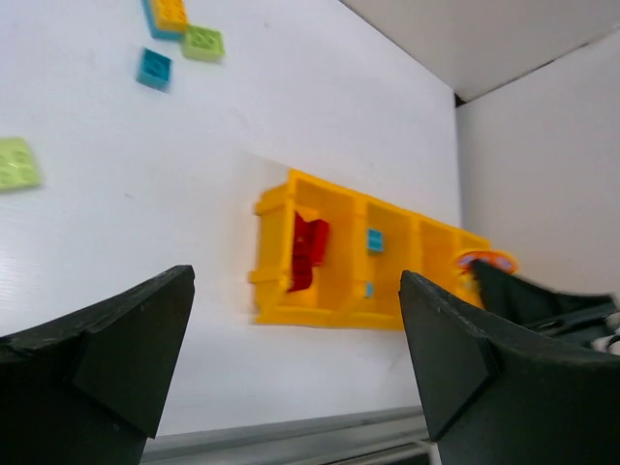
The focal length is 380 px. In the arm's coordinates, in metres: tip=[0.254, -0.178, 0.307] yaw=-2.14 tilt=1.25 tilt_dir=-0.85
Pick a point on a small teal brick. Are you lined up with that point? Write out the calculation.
Small teal brick: at (153, 72)
Where the gripper would land if lowered straight down: (112, 311)
Error right in the picture ~ 0.002 m
Error up in the picture ~ 0.259 m
Picture right, in the arm's axes = (cos(yaw), sin(yaw)) = (cos(-2.14), sin(-2.14)) = (-0.539, -0.842)
Picture up, in the arm's axes = (-sin(yaw), cos(yaw)) = (0.842, -0.539)
Move = error right * picture right + error up * picture up = 0.002 * (-0.539, -0.842) + 0.259 * (0.842, -0.539) = (0.217, -0.141) m
Target = tip + move = (0.254, -0.178) + (0.217, -0.141) = (0.471, -0.319) m
Length of the move = sqrt(0.217**2 + (-0.141)**2) = 0.259 m
Lined up (within 0.02 m)? 0.259 >= 0.02, so no
